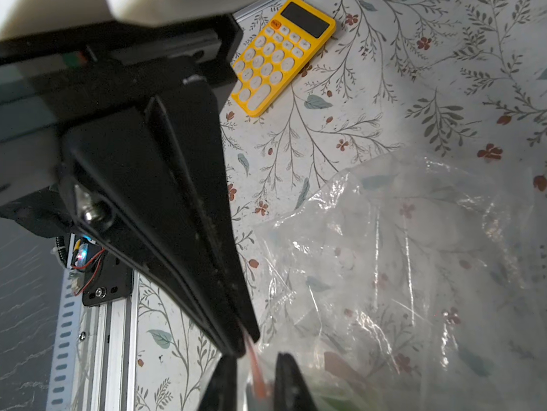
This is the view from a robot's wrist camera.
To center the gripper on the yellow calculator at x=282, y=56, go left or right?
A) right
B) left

A

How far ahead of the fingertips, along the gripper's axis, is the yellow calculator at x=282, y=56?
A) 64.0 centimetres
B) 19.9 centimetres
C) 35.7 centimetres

C

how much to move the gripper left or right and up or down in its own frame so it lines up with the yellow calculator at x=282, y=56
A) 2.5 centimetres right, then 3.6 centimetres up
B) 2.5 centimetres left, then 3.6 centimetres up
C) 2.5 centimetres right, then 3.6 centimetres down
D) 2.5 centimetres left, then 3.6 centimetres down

A

